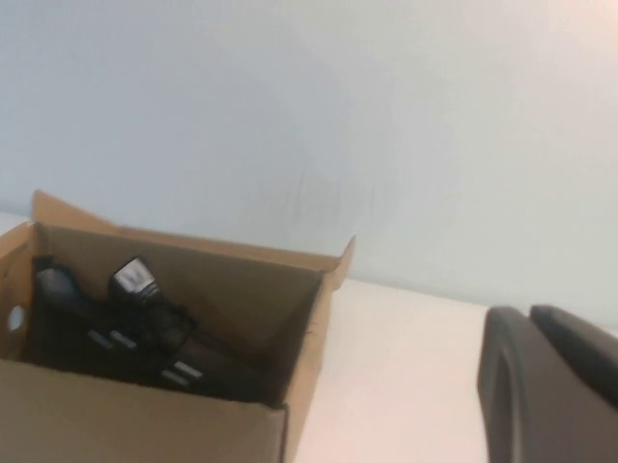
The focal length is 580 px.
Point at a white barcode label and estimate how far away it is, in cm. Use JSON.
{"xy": [133, 277], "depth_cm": 54.9}
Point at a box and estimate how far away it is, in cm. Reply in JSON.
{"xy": [268, 293], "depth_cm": 58.9}
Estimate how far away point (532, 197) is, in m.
0.745
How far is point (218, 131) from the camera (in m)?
0.809
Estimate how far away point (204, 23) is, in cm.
75.4
